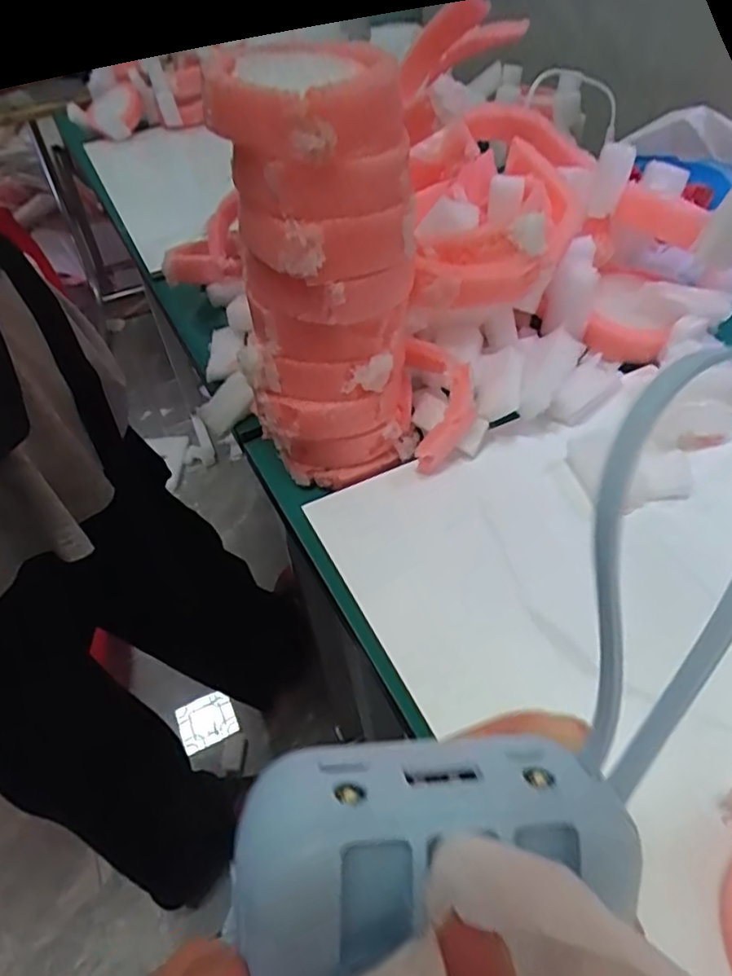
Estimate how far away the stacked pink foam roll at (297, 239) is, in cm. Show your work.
Endpoints: (291, 42), (357, 482)
Actual size ≈ 27.3 cm
Apparent size = √((357 - 291)² + (482 - 42)²) = 445 px
Focal length ≈ 630 px
Distance from the camera = focal length × actual size / apparent size = 630 × 27.3 / 445 = 38.6 cm
